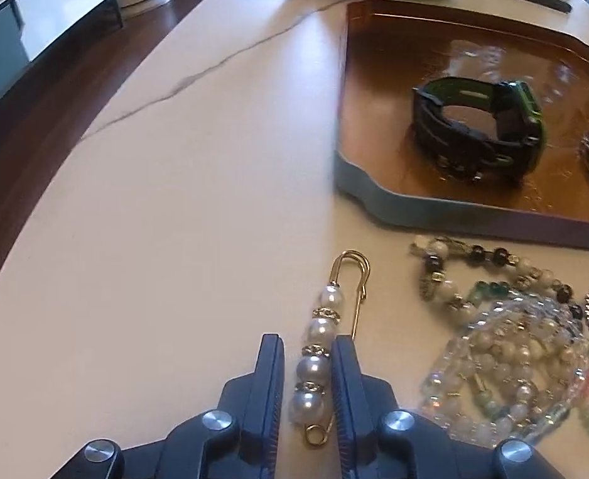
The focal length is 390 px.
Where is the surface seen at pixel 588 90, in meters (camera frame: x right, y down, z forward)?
(0.253, -0.130, 0.244)

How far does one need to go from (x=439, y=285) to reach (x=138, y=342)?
119 mm

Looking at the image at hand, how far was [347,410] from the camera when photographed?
8.4 centimetres

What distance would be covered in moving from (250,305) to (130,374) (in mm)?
54

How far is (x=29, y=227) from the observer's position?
0.175m

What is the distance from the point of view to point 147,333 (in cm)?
14.0

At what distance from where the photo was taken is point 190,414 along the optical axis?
12.1 centimetres

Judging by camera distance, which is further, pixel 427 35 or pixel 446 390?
pixel 427 35

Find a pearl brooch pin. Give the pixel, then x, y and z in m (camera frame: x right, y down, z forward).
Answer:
(318,359), at (0.008, 0.040, 0.124)

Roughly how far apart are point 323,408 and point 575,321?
105mm

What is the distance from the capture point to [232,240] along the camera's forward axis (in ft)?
0.538

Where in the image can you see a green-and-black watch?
[481,127]

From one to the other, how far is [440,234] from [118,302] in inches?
5.52

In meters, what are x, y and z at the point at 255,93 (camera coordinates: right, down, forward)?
(-0.025, -0.092, 0.231)

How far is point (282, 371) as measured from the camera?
10.7cm

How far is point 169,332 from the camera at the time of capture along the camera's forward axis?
0.140 m

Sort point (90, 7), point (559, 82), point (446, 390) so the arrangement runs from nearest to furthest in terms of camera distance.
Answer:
point (446, 390) < point (559, 82) < point (90, 7)

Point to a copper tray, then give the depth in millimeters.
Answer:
[368, 83], 235 millimeters

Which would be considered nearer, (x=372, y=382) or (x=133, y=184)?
(x=372, y=382)

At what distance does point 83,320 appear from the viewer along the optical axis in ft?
0.470
